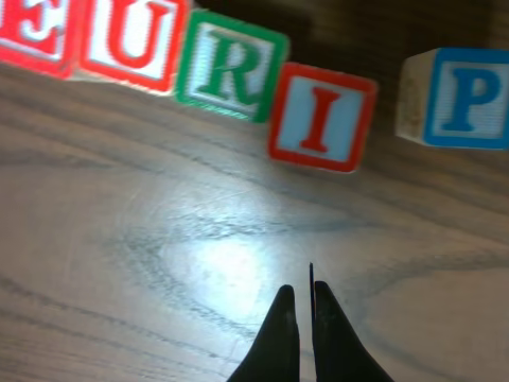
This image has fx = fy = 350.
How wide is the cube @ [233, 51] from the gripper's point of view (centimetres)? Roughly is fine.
Somewhere near 3 centimeters.

